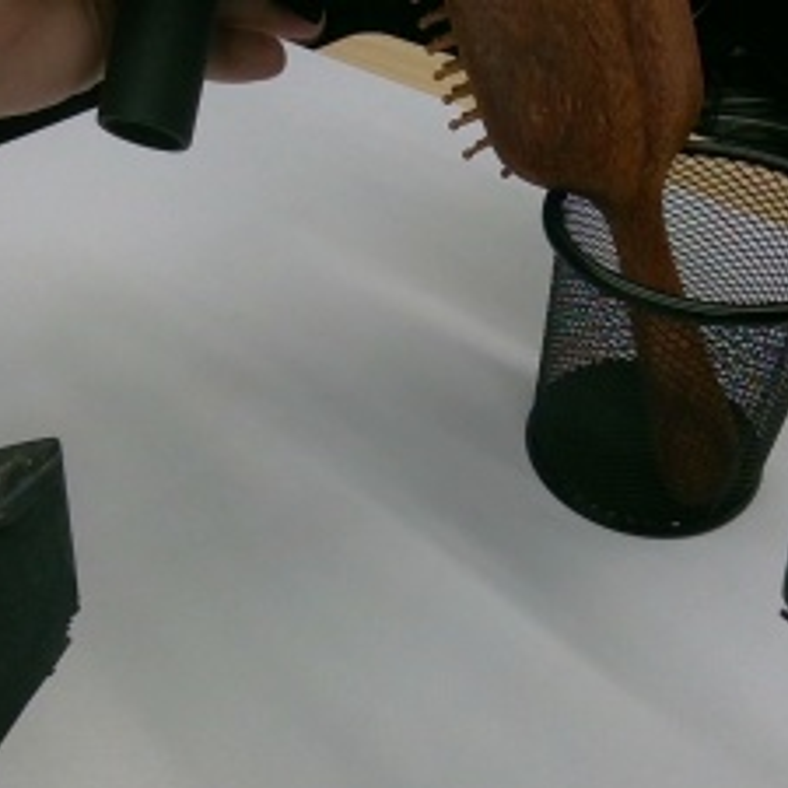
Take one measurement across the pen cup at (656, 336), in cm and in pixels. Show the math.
Real size: about 12.4 cm
Edges: (564, 500), (758, 156)
Apparent size = sqrt((758 - 564)^2 + (500 - 156)^2) = 395 px
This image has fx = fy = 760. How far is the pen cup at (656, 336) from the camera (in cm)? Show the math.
Distance from the camera = focal length * real size / apparent size = 760 * 12.4 / 395 = 23.9 cm
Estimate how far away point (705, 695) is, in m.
0.22
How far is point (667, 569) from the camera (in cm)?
24.5
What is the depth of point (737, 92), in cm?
181.3
